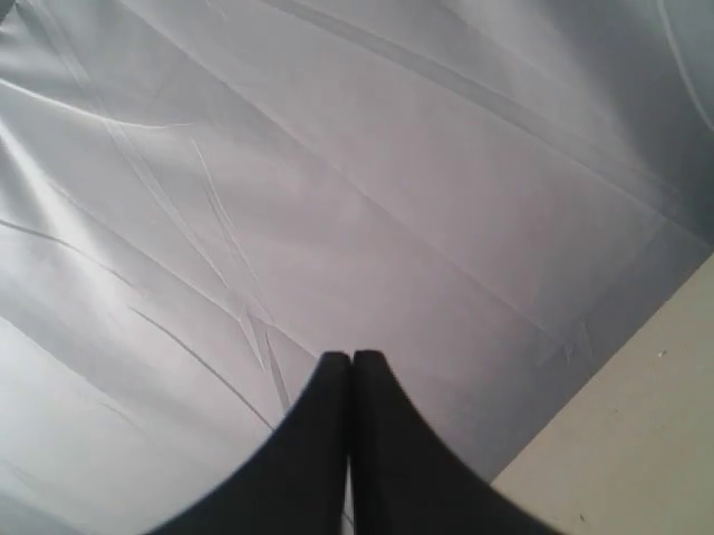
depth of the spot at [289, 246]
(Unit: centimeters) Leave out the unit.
74.3
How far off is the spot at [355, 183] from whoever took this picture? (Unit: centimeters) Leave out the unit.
71.6
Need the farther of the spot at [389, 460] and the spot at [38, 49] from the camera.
spot at [38, 49]
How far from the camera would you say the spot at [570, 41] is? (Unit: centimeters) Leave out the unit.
65.4
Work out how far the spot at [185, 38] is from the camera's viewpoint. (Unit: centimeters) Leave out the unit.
69.4
